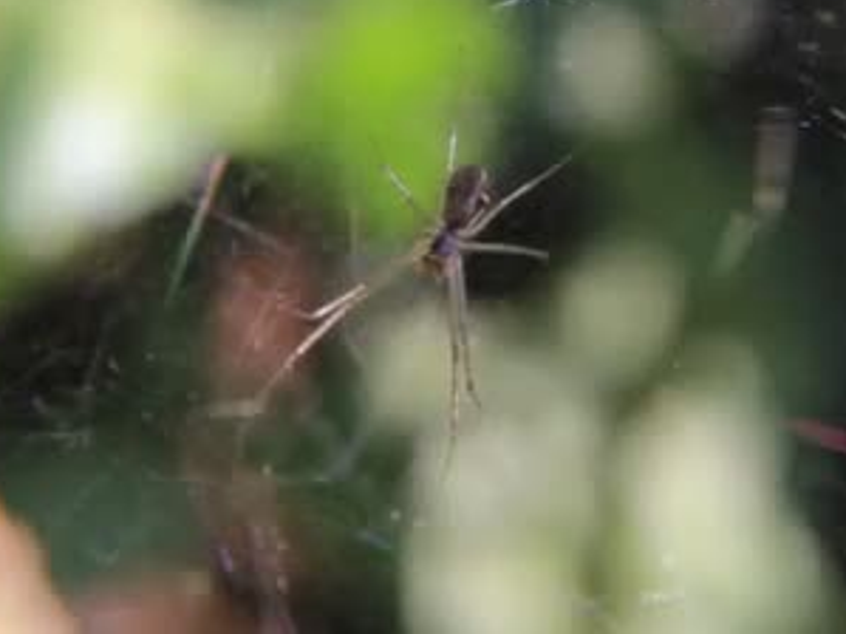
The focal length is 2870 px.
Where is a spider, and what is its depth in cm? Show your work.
Location: (431, 261)
Endpoints: (227, 417), (570, 157)
Apparent span = sqrt((570 - 227)^2 + (417 - 157)^2) = 430 px
Real span: about 1.9 cm
Depth = focal length * real span / apparent span = 2870 * 1.9 / 430 = 12.7 cm
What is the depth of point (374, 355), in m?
0.128
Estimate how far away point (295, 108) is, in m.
0.125
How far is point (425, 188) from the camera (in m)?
0.128
